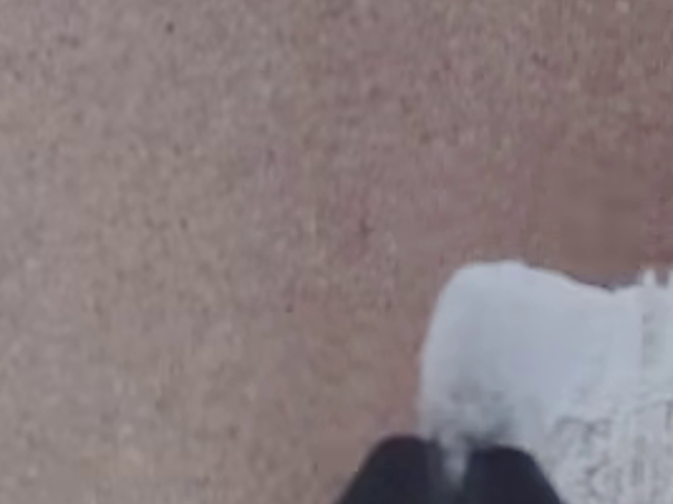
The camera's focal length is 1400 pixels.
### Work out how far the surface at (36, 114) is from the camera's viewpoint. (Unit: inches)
I'd say 7.9 in.

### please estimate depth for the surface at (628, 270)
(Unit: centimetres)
It's 20.9 cm away.

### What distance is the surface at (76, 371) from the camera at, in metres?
About 0.199 m from the camera.

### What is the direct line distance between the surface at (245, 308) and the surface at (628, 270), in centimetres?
Just about 5.8 cm.

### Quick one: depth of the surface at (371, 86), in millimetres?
The surface at (371, 86) sits about 206 mm away.

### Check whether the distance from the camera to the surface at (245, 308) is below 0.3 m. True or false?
True

